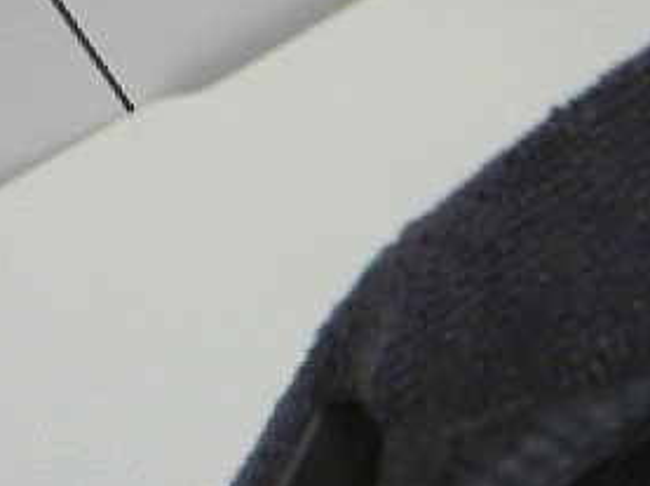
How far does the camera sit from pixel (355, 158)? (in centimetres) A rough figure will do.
85 cm
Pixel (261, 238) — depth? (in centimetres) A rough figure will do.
83 cm
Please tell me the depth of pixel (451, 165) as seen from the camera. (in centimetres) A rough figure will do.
81 cm
